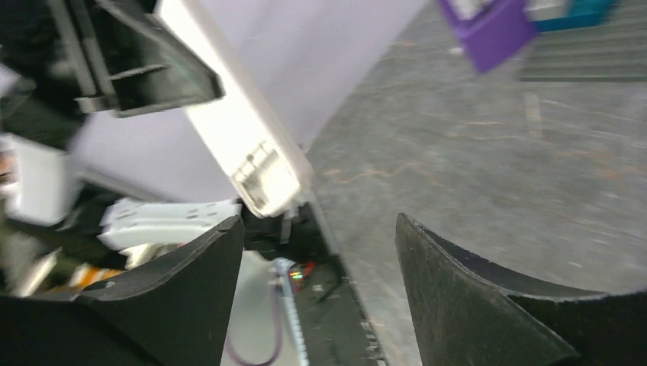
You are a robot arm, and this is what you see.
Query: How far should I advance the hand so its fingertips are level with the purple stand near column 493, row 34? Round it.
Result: That'd be 0.33 m.
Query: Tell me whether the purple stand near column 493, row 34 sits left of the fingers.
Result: no
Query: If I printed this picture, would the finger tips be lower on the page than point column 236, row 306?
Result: No.
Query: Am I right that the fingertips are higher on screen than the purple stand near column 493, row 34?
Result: No.
